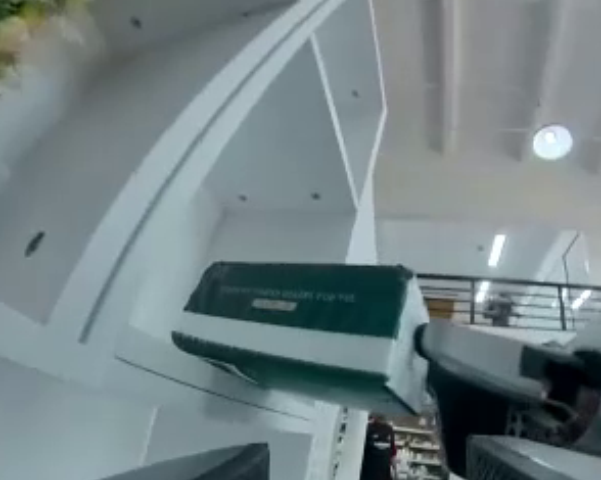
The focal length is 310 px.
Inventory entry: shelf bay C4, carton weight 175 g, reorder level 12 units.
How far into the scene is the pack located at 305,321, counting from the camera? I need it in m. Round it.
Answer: 0.17 m
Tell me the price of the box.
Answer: The photo doesn't show what the box costs, so I can't tell.
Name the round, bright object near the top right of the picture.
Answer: A ceiling light
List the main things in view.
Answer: Green and white box, gripper, white shelving, railing, ceiling lights, person in dark clothes
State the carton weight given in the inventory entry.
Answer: 175 g
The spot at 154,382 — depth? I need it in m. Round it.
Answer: 0.14 m
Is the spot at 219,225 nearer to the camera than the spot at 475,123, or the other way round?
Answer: the spot at 219,225
